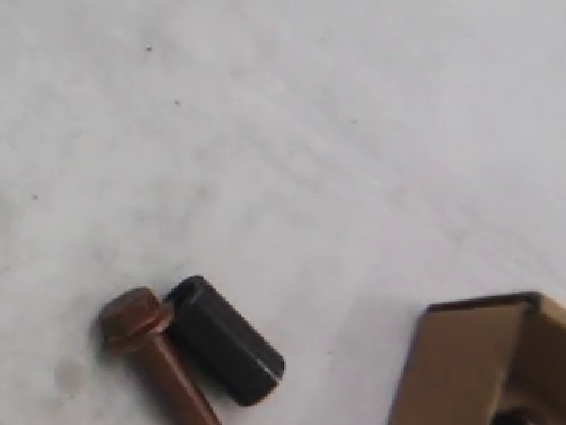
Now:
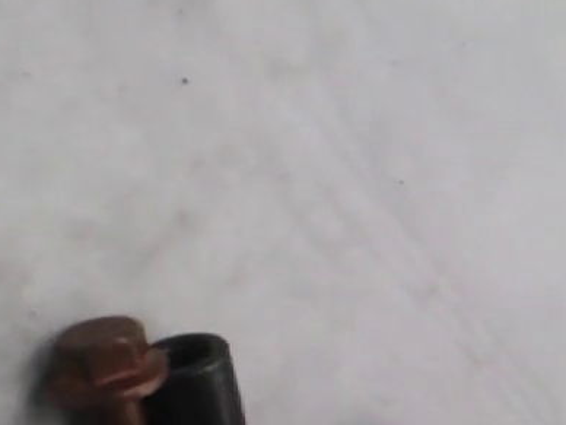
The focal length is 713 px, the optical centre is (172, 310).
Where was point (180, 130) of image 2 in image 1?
[184, 134]
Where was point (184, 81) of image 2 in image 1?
[177, 102]
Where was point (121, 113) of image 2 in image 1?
[143, 135]
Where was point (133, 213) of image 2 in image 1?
[168, 196]
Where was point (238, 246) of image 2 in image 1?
[244, 199]
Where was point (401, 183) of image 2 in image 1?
[355, 122]
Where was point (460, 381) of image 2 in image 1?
[445, 255]
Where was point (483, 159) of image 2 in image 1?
[418, 86]
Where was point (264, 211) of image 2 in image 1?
[256, 170]
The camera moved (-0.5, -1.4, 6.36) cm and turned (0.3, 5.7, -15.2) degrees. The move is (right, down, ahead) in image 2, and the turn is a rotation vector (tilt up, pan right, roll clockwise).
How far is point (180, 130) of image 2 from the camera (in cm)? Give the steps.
Match in image 1: (184, 134)
Lens distortion: small
With the camera's turn undone = (184, 134) rotated by (-0.3, -5.7, 15.2) degrees = (159, 138)
Parallax in x = 159 - 180 = -21 px
Pixels from centre = 159 - 172 = -13 px
Depth = (focal length * move right - pixels from centre * move ahead) / parallax = (713 * (-0.5) - (-13) * 6.36) / (-21) = (-356.5 - (-82.68)) / (-21) = -273.82 / (-21) = 13.0 cm
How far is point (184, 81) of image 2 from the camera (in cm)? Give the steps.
Match in image 1: (177, 102)
Lens distortion: small
With the camera's turn undone = (177, 102) rotated by (-0.3, -5.7, 15.2) degrees = (161, 105)
Parallax in y = 105 - 81 = 24 px
Pixels from centre = 105 - 310 = -205 px
Depth = (focal length * move down - pixels from centre * move ahead) / parallax = (713 * (-1.4) - (-205) * 6.36) / 24 = (-998.2 - (-1303.8)) / 24 = 305.6 / 24 = 12.7 cm
